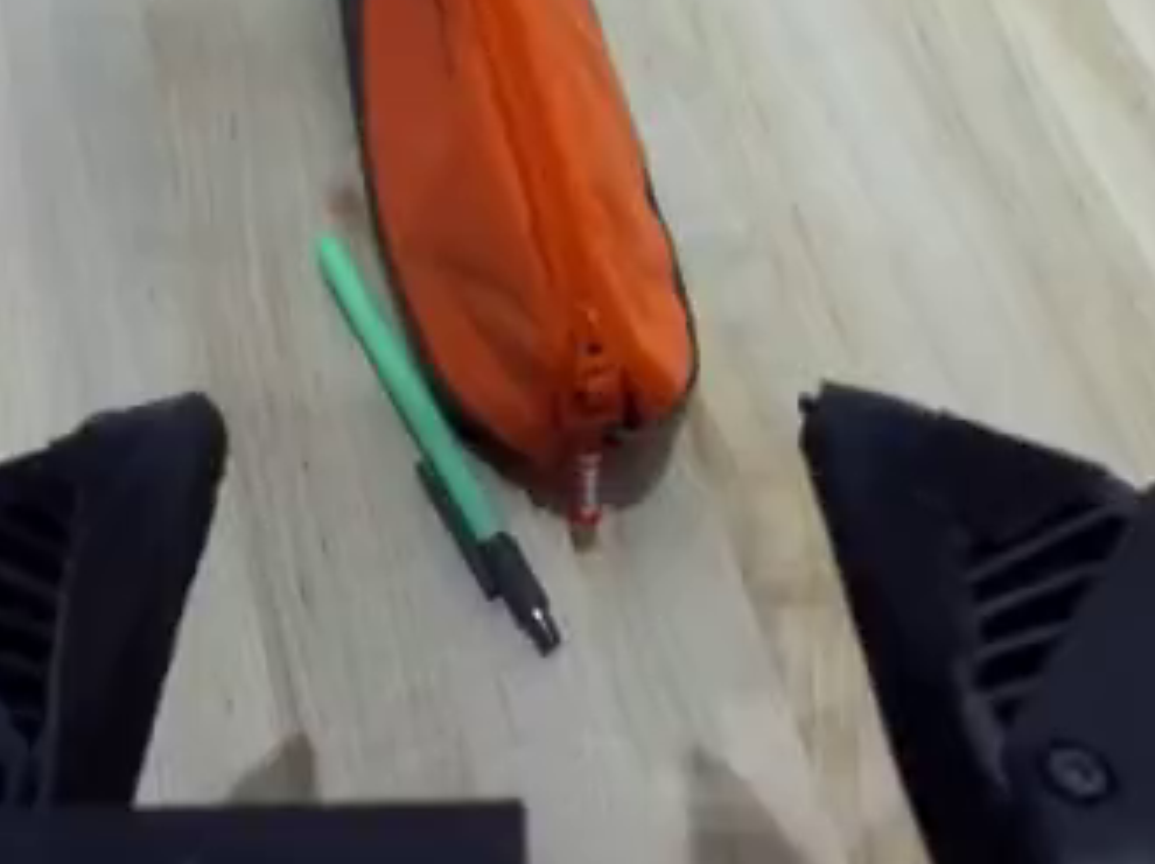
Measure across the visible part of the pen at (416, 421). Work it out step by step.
True span ≈ 14.2 cm
Edge pixels: (319, 250), (547, 652)
Apparent span = √((547 − 319)² + (652 − 250)²) = 462 px
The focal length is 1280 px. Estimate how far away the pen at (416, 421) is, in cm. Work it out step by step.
Depth = focal length × true span ÷ apparent span = 1280 × 14.2 ÷ 462 = 39.3 cm
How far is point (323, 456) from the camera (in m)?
0.376
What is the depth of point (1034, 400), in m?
0.413
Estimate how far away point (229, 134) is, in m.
0.425
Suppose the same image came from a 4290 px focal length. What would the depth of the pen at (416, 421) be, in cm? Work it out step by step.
Depth = focal length × true span ÷ apparent span = 4290 × 14.2 ÷ 462 = 131.9 cm
